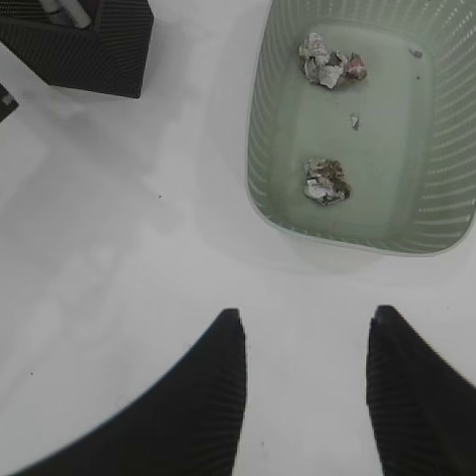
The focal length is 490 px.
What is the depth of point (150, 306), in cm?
36.9
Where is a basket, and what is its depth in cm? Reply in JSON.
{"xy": [466, 149], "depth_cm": 34.7}
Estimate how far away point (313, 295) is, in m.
0.382
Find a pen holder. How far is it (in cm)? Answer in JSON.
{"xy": [90, 45], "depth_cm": 30.1}
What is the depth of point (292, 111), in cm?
39.7
